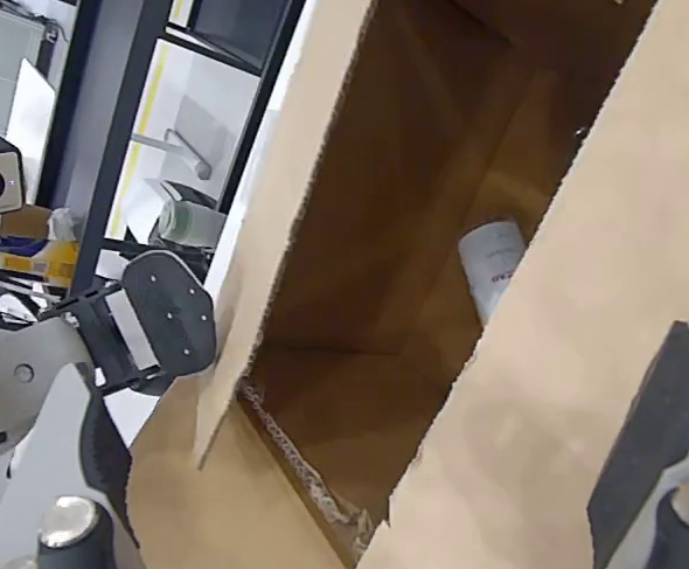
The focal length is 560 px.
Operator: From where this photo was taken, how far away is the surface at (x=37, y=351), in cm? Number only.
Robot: 26.7
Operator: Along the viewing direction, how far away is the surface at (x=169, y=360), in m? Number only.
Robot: 0.272
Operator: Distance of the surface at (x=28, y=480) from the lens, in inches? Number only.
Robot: 3.5
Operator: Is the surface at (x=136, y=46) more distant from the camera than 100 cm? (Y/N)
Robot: N
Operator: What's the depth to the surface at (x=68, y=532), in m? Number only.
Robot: 0.075
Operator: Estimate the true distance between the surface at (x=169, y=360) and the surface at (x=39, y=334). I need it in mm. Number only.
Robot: 59
